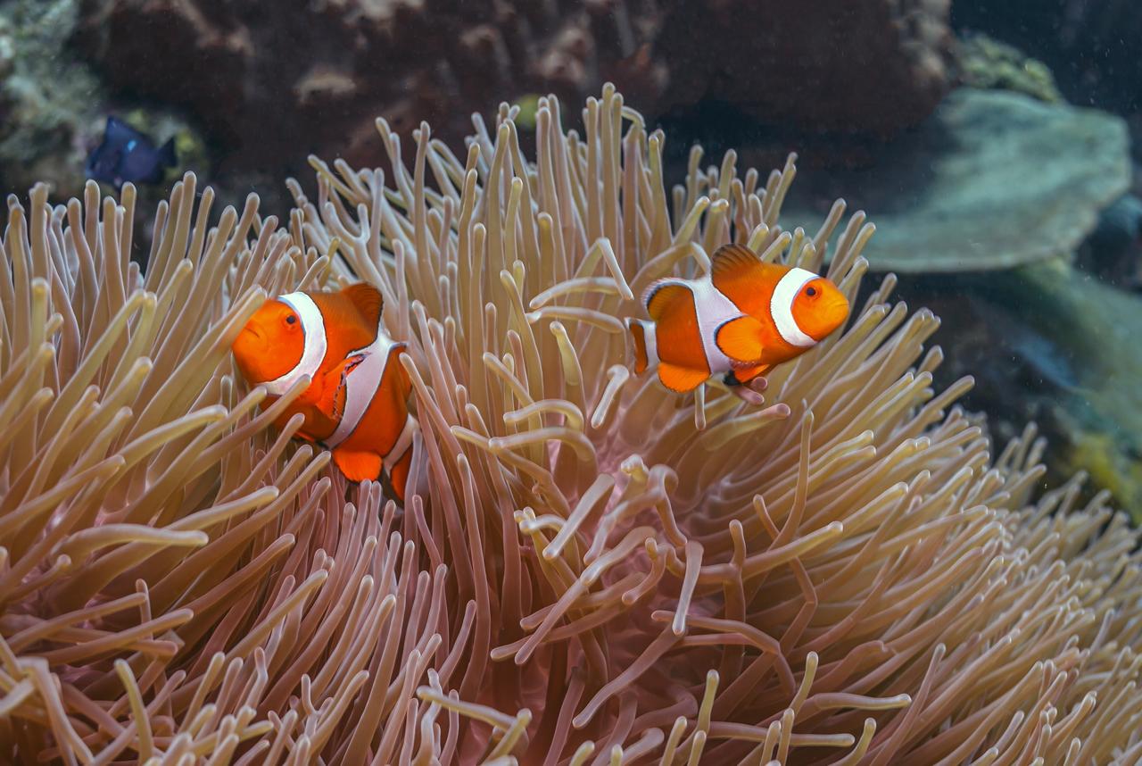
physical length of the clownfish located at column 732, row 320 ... 7.7 cm
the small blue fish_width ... 3.2 cm
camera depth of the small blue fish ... 72.7 cm
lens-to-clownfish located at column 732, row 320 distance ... 45.9 cm
